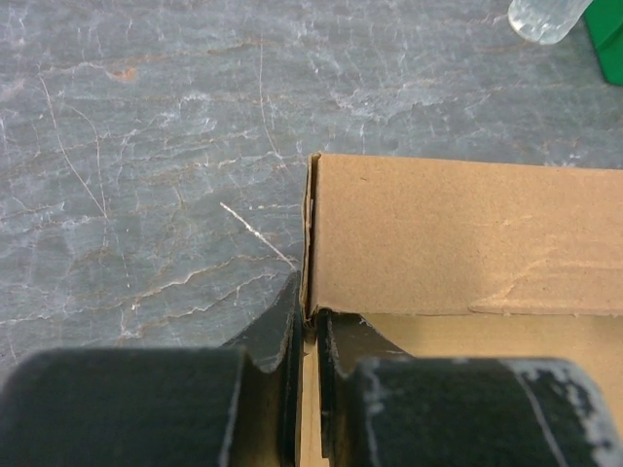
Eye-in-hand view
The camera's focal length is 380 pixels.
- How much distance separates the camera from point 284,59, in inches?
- Estimated at 12.8 inches.
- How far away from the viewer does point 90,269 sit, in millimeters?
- Roughly 236 millimeters from the viewpoint.
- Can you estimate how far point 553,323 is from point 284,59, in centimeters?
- I get 27.9 centimeters.
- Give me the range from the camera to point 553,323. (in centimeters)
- Roughly 19.3 centimeters from the viewpoint.
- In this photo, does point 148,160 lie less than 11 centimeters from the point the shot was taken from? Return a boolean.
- false
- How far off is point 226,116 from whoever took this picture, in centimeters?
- Somewhere near 29.4 centimeters.
